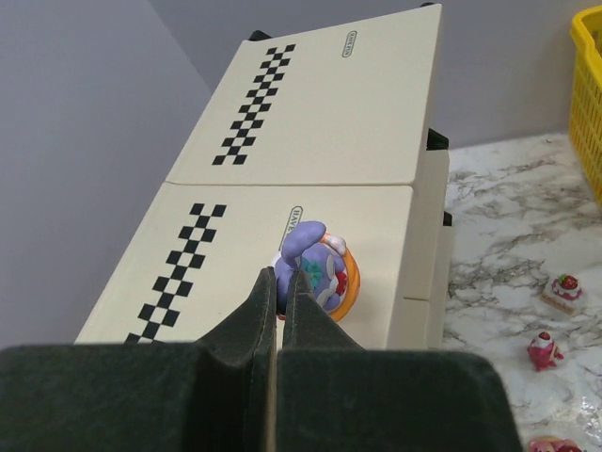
**What depth would a depth sensor at the camera report for the spot at (x=87, y=299)? Use millimetres. Just the number.**
426

**How far off is the spot at (x=318, y=145) from whoever took this picture? Use millimetres. Just the number.**
325

**How far into the scene is the spot at (x=413, y=57), counting from the camera? Use millimetres. Just the number.**
340

**What is the distance between the camera and the spot at (x=63, y=91)? Use millimetres. Just the number.**
432

**Relative to the camera, is the spot at (x=215, y=270) farther off than the spot at (x=489, y=288)?**
nope

**How far from the camera would you say the spot at (x=280, y=234) is? Use millimetres. Just the number.**
285

